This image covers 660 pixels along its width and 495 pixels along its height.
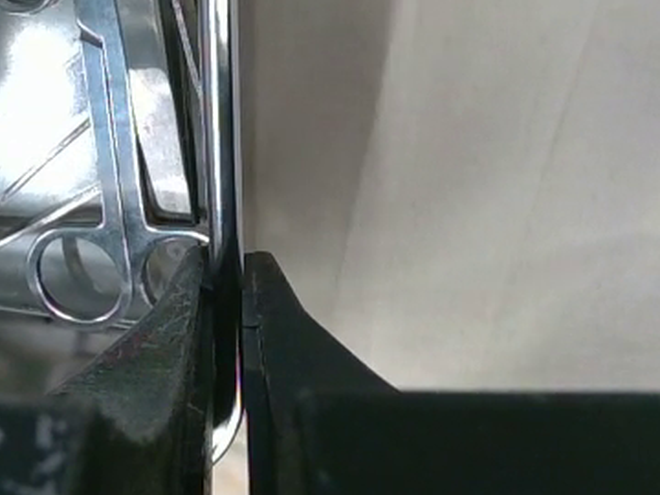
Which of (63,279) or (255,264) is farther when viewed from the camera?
(63,279)

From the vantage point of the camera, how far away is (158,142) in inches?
5.93

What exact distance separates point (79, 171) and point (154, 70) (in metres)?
0.032

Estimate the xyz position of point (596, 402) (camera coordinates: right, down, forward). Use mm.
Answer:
(13, 8, 38)

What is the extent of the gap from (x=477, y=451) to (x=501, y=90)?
11.5 cm

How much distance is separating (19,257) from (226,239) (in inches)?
2.53

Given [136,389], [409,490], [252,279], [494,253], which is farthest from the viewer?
[494,253]

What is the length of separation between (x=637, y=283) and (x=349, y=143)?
65 mm

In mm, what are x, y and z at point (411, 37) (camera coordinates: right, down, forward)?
(16, -40, 137)

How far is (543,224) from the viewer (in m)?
0.151

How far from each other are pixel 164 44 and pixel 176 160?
25 mm

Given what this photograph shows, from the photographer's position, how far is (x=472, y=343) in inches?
6.53

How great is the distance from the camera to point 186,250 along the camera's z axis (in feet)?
0.525

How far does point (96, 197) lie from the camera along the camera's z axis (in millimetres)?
160

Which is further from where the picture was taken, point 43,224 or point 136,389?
point 43,224

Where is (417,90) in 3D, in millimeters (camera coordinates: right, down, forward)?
(17, -31, 142)

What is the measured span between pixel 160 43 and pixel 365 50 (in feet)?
0.137

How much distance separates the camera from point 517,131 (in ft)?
0.468

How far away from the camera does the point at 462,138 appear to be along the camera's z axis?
145 millimetres

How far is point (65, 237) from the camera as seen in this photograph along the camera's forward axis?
165 mm

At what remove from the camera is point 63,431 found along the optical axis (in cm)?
3.3

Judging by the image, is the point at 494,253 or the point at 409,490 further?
the point at 494,253

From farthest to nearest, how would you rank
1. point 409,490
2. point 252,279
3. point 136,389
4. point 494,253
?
point 494,253 → point 252,279 → point 136,389 → point 409,490
